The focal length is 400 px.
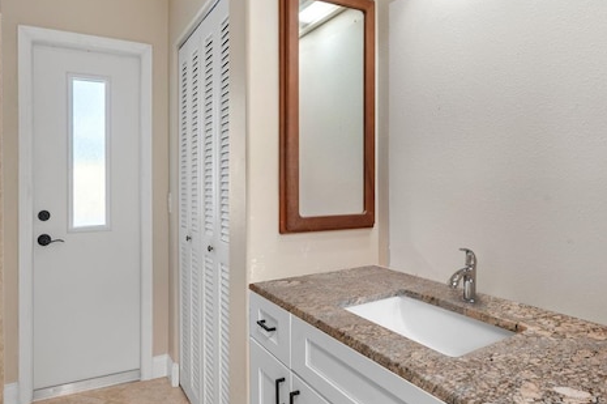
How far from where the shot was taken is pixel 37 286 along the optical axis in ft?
7.36

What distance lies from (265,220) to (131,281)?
1.49 m

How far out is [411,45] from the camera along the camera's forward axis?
1585 mm

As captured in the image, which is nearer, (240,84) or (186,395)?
(240,84)

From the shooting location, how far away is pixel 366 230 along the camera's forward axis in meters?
1.72

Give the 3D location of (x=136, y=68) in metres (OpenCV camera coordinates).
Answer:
(-1.10, -0.88, 2.49)

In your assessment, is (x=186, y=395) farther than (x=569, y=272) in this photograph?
Yes

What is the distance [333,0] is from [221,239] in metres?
1.11

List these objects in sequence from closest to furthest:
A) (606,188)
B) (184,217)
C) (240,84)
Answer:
(606,188), (240,84), (184,217)

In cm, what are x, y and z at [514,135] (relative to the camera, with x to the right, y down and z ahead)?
(64, -21, 128)

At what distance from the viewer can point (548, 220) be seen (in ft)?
3.99

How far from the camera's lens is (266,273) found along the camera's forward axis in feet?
4.93

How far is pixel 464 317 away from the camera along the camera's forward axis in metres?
1.23

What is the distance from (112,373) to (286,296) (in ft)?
6.06

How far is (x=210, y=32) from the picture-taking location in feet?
6.06

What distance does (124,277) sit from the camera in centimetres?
250

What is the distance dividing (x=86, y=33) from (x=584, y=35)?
95.8 inches

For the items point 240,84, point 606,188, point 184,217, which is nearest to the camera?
point 606,188

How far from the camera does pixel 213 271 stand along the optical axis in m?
1.89

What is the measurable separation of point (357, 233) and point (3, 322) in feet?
6.71

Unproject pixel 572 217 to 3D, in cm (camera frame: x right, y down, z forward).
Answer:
(73, 4, 117)

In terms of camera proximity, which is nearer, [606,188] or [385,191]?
[606,188]

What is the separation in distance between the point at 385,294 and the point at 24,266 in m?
2.04
